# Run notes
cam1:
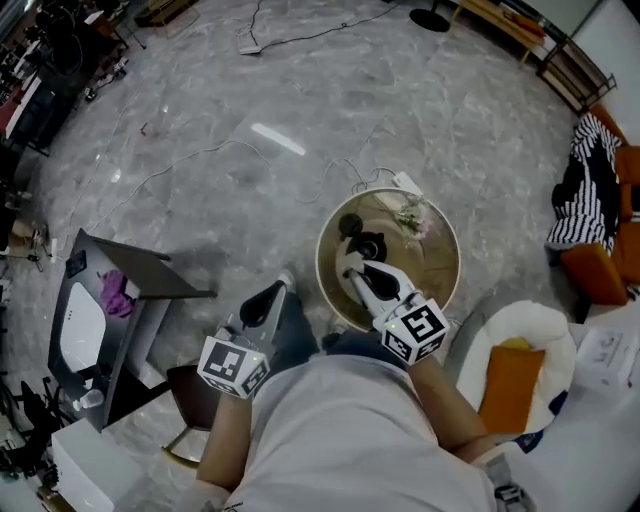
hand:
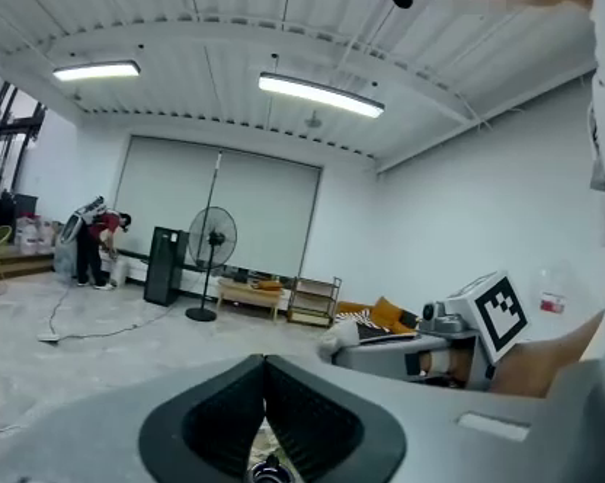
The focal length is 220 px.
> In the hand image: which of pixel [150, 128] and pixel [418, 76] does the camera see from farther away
Pixel [150, 128]
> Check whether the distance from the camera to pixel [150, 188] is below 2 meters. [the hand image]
No
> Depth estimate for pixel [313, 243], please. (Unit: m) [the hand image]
3.72 meters
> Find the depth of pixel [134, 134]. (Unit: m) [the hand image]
3.02 meters
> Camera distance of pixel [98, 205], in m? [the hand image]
2.17 meters
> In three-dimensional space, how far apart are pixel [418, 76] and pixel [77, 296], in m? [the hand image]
4.52 meters
